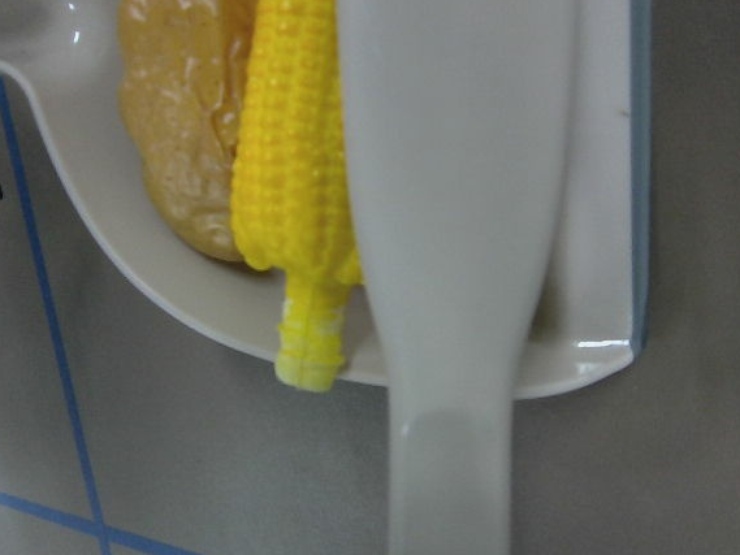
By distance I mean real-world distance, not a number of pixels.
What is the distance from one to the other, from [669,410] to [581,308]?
0.122 ft

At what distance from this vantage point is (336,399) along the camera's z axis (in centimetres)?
23.5

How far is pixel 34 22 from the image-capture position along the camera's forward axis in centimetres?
20.1

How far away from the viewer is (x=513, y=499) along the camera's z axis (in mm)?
201

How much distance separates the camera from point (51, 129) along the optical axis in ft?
0.62

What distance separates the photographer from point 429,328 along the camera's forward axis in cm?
10.6

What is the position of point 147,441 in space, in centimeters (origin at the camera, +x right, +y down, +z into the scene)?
(-11.5, 8.5, 31.4)

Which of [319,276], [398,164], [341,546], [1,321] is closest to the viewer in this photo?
[398,164]

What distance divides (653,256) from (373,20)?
0.10 m

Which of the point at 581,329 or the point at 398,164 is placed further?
the point at 581,329

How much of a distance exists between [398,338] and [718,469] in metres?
0.11

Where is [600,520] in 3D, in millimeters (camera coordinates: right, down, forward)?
(71, 76, 186)

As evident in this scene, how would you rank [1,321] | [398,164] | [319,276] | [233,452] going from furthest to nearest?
[1,321] → [233,452] → [319,276] → [398,164]

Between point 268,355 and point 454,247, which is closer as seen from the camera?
point 454,247

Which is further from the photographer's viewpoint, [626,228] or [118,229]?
[118,229]

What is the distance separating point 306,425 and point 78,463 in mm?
190

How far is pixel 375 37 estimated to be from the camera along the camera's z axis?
10.0 cm

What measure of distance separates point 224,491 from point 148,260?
5.56 inches

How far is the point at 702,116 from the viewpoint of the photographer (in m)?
0.15

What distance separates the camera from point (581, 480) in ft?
0.61

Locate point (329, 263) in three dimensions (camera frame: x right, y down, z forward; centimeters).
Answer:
(-1.0, -0.4, 15.2)

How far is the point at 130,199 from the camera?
0.657ft
